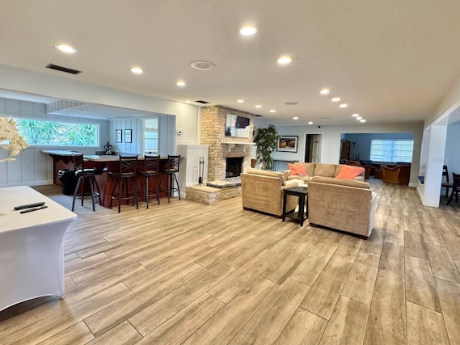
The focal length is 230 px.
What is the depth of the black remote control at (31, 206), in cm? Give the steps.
Edge pixels: (13, 209), (45, 203)
Physical size across the line of sight: about 26.3 cm
Apparent size = sqrt((45 - 13)^2 + (209 - 203)^2) = 33 px
Distance from the camera = focal length * physical size / apparent size = 230 * 26.3 / 33 = 183.3 cm
